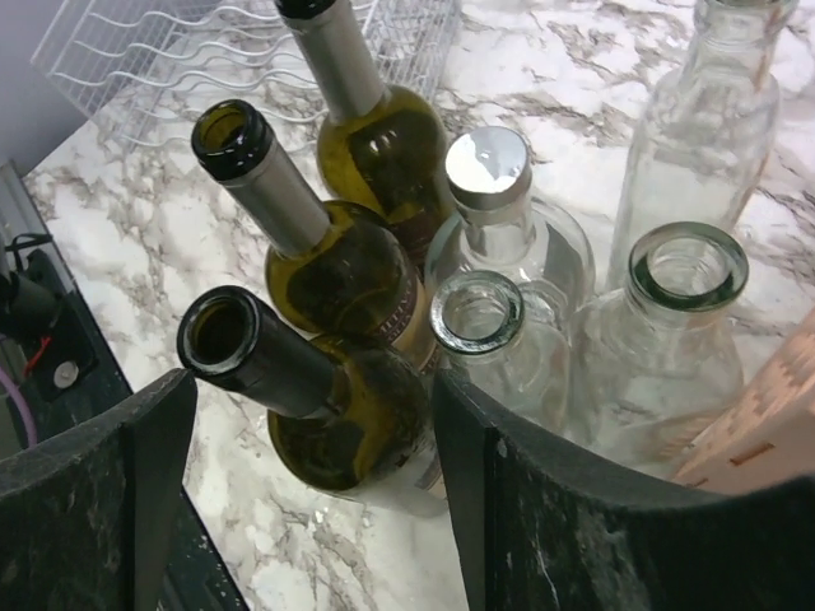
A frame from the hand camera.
Holding the silver cap @ <488, 158> in place, does the gripper have to shift left to align with it horizontally?
[A] Yes [B] No
B
Is the Euclidean distance from the gripper fingertips to the wine bottle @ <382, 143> greater than 10 cm?
[A] No [B] Yes
B
Does a forward move of 30 cm take the gripper's fingertips past the silver cap @ <488, 158>?
[A] Yes [B] No
A
